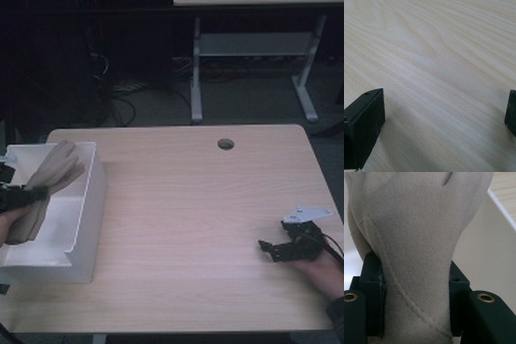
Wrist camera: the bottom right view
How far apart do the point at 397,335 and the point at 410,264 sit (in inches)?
1.12

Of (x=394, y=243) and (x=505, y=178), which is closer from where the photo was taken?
(x=394, y=243)

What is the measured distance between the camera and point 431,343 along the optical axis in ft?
0.24

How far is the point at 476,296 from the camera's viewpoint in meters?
0.08

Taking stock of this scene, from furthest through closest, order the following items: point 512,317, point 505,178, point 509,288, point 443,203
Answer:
point 505,178
point 509,288
point 443,203
point 512,317

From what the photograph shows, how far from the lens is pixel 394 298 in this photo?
0.08m

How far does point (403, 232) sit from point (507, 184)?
1.193 ft

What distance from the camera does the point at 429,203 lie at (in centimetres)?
9.0

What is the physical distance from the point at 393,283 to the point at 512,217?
0.33 metres

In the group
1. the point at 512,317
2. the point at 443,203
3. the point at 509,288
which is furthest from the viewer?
the point at 509,288

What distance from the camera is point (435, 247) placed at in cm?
8.7

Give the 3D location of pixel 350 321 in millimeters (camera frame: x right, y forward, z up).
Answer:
(-24, 57, -20)

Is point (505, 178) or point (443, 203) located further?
point (505, 178)

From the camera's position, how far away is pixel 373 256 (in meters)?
0.09

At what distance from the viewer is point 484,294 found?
82 millimetres

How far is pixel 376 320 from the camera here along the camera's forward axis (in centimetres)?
7.6

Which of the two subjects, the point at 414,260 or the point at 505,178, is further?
the point at 505,178

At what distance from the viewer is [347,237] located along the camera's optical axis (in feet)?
0.87

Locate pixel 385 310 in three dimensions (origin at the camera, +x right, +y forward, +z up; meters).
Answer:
(-0.018, 0.079, -0.021)

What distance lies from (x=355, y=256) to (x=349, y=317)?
0.21m

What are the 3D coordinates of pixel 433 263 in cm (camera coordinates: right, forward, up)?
(0.1, 8.5, -0.2)

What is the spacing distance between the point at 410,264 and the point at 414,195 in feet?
0.10
